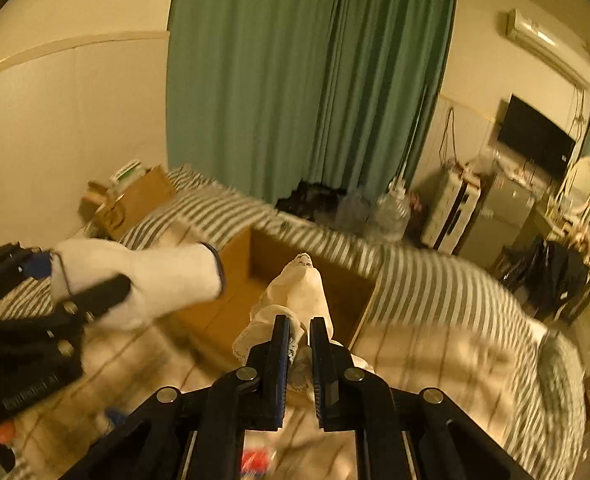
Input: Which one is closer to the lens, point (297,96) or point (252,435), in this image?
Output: Point (252,435)
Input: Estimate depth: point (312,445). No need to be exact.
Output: 24 centimetres
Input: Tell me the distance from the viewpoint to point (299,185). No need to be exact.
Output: 232 centimetres
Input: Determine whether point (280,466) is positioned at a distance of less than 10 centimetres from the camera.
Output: No
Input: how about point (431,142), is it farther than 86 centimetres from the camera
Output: Yes
